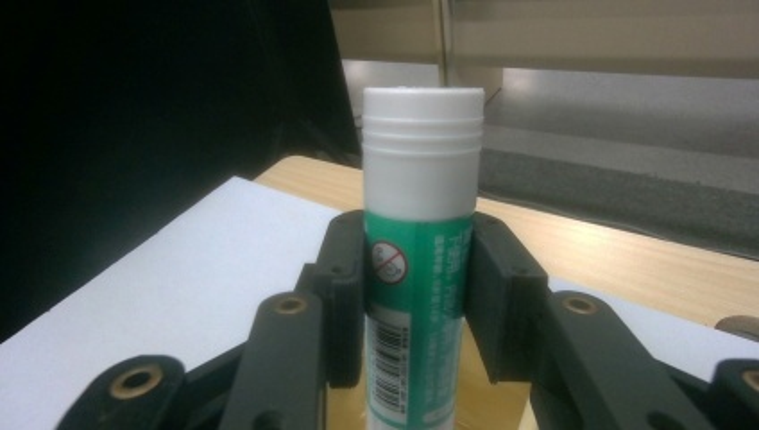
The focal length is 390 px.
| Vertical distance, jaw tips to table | 20.3 cm |
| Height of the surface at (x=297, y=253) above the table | 2.2 cm |
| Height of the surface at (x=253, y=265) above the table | 2.2 cm |
